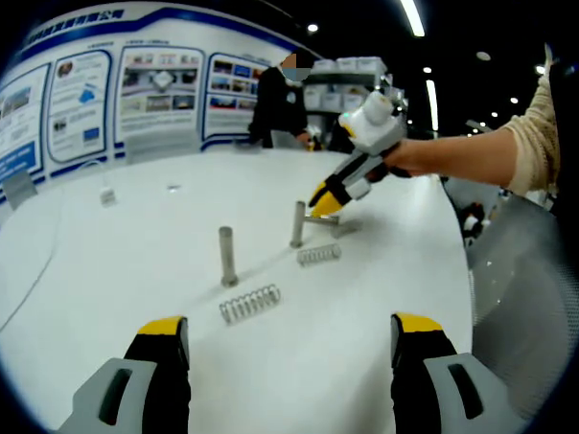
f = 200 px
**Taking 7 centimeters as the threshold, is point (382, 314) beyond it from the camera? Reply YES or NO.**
YES.

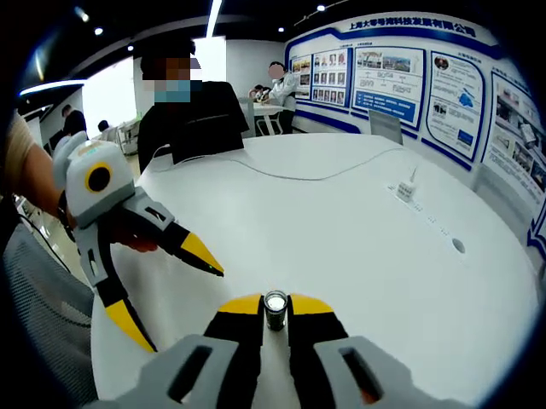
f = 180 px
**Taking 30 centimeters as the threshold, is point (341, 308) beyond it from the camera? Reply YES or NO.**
NO.

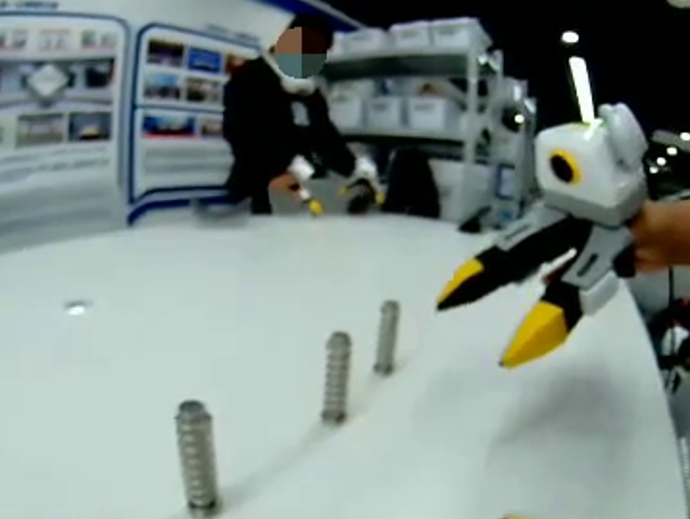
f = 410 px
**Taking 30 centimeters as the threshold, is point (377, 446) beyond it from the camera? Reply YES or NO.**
NO.

